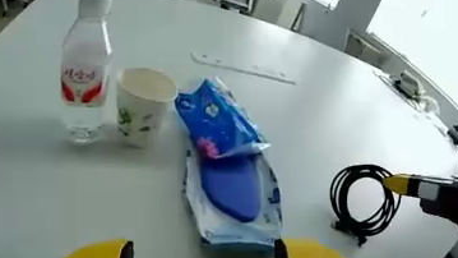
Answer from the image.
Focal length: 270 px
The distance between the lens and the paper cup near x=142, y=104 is 28.4 cm.
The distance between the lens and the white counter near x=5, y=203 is 20.5 cm.
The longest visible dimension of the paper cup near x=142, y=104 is 9.8 cm.
